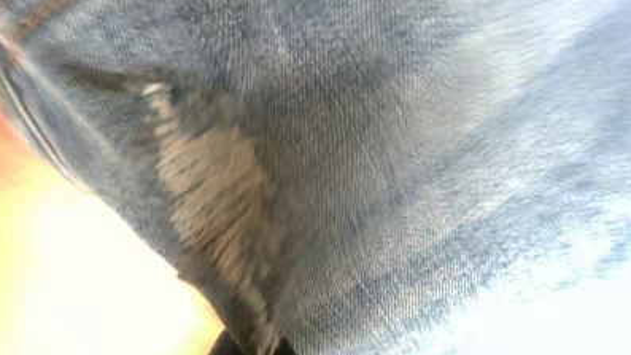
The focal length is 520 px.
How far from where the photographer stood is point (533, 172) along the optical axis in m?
0.226

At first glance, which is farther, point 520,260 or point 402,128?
point 520,260

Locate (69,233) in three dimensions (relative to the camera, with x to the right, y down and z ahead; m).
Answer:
(-0.112, 0.025, 0.223)

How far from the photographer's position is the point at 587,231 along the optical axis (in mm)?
241

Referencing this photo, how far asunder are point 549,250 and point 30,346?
255mm

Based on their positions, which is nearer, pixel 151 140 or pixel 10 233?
pixel 151 140

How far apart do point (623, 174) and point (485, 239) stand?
0.200 feet

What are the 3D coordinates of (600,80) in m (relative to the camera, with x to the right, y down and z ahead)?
(0.110, -0.038, 0.214)

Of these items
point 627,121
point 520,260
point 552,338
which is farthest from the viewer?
point 552,338

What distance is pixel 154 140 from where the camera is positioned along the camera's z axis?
0.200 meters

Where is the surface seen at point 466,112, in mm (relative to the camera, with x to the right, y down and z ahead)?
(60, -26, 214)

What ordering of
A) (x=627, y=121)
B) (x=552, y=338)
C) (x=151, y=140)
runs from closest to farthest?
(x=151, y=140) → (x=627, y=121) → (x=552, y=338)

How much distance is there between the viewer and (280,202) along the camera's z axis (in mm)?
220

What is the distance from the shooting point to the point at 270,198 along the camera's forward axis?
219 mm

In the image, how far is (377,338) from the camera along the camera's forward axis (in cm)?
25.4

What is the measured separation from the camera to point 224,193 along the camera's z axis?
213 millimetres

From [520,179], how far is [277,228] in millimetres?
104

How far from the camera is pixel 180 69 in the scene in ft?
0.638

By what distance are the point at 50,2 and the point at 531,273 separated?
233 millimetres

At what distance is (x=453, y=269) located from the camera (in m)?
0.243

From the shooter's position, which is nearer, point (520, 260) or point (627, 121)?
point (627, 121)

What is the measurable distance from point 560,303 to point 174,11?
217 mm

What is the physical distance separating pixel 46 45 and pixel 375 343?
0.197 metres
